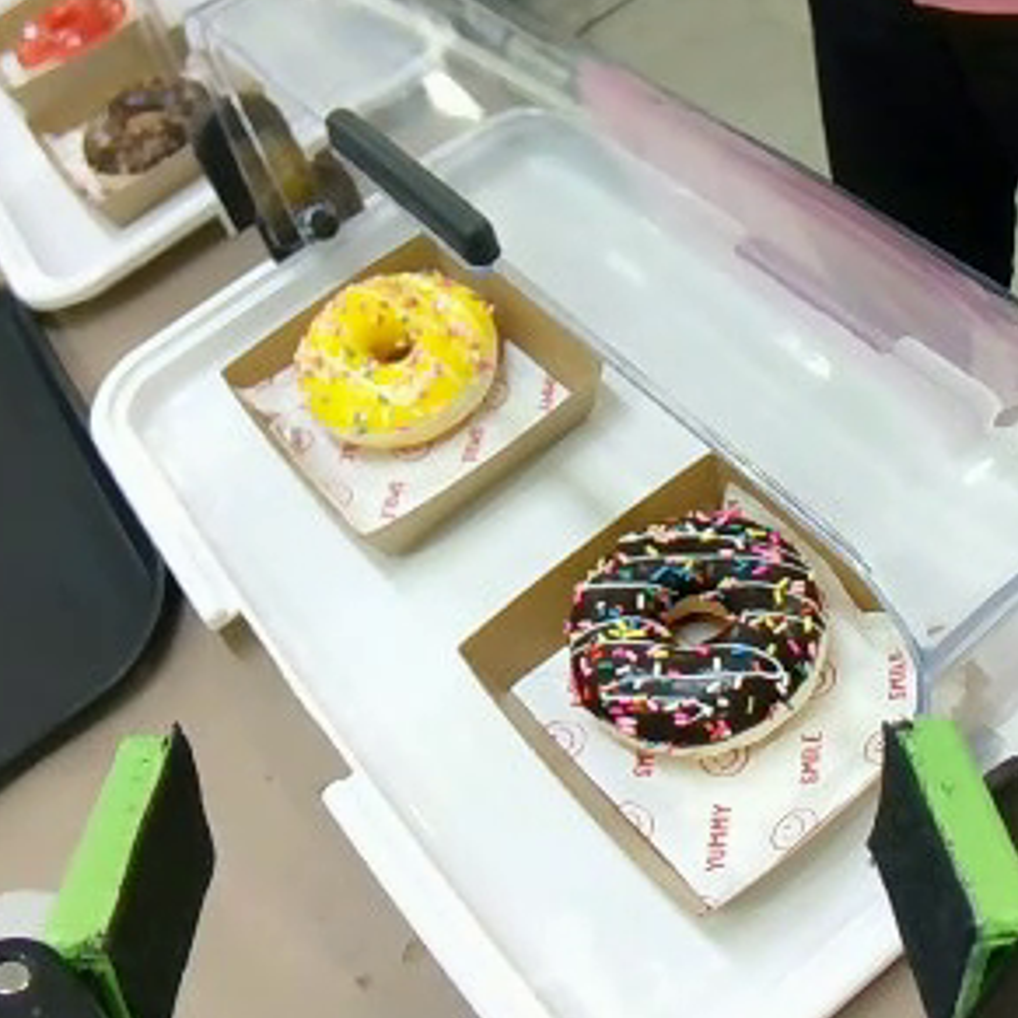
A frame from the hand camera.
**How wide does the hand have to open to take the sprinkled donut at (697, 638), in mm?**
97 mm

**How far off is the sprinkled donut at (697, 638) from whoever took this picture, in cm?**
44 cm

